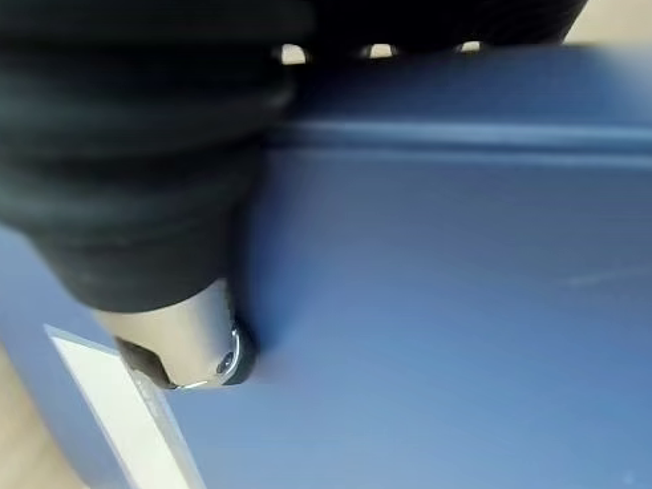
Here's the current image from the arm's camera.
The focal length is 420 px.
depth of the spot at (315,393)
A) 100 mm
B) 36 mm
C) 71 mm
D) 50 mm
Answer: A) 100 mm
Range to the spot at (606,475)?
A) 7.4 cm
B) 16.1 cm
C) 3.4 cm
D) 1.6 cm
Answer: A) 7.4 cm
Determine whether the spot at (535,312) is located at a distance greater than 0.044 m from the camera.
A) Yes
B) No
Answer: A) Yes
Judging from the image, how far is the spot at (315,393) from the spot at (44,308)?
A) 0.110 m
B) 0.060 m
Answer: A) 0.110 m
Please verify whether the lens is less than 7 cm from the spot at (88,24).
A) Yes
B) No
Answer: A) Yes
